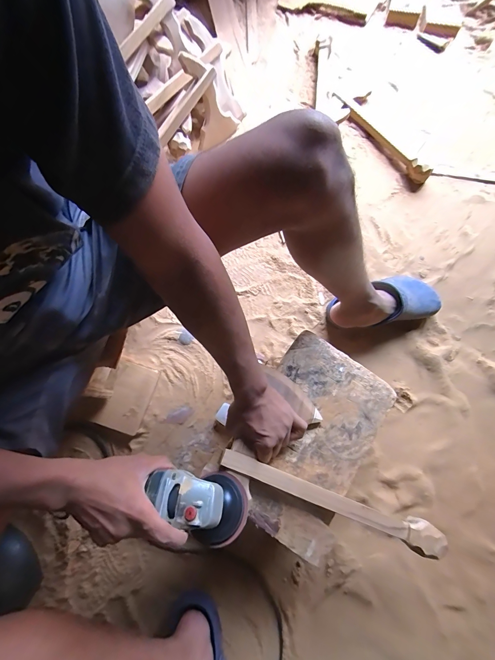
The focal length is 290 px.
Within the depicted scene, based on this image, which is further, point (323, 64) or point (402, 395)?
point (323, 64)

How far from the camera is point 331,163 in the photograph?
298 mm

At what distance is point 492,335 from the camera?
2.297 feet

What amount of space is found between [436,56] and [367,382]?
0.999m

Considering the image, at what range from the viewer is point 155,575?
0.594 meters

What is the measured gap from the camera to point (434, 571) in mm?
593

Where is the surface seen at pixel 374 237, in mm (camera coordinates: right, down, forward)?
(337, -245, 764)

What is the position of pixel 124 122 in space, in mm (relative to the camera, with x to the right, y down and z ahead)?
(-83, -141, 197)

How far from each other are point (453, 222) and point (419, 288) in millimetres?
234

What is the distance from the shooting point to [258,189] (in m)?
0.306

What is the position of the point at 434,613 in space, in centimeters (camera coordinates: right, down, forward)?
(36.9, 56.0, 57.1)

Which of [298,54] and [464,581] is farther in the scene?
[298,54]

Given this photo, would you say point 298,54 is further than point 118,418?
Yes

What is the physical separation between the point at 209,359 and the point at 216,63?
0.722 m

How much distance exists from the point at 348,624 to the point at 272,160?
0.828 metres

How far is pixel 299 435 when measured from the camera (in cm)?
47.6

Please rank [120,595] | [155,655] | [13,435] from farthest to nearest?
[120,595]
[155,655]
[13,435]

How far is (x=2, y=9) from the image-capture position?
0.142 meters

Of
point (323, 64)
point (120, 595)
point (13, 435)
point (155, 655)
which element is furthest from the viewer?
point (323, 64)

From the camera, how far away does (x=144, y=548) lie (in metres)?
0.603

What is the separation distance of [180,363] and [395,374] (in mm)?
519

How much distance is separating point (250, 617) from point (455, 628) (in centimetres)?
39.7

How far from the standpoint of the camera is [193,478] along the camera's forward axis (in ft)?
1.269
